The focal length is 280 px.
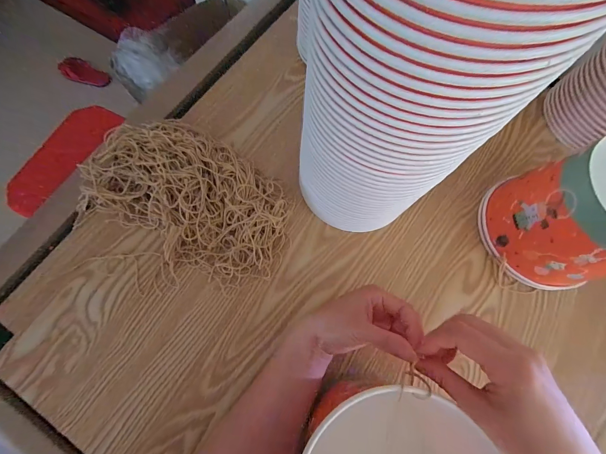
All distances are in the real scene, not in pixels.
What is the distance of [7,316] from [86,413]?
154 mm

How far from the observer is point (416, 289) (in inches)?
14.53

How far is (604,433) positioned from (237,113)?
621mm

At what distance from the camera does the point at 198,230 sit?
356 millimetres

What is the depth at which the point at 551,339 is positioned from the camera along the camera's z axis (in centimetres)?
35.8

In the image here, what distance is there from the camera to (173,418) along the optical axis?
31.9cm

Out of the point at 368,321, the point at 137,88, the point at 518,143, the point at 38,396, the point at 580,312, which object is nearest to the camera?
the point at 368,321

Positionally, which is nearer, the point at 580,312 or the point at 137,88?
the point at 580,312

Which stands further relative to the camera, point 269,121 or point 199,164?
point 269,121

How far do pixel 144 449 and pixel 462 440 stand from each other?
350 mm

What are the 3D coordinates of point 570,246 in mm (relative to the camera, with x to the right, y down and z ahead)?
(279, 20, 293)

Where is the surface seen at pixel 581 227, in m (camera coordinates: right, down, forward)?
(0.273, 0.001, 0.275)

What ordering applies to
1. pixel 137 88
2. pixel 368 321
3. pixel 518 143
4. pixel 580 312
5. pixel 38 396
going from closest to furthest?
pixel 368 321, pixel 38 396, pixel 580 312, pixel 518 143, pixel 137 88

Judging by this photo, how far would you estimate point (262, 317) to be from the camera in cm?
35.3

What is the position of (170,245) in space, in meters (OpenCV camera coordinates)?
(-0.166, 0.023, 0.352)

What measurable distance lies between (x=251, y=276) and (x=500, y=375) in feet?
0.871

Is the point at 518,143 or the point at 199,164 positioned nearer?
the point at 199,164

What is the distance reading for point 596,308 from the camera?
0.363 m

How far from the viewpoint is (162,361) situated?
33.9 centimetres

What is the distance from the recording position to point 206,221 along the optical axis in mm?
357

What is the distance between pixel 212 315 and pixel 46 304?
0.680 feet

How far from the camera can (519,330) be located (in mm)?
359

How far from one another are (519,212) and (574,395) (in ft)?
0.764
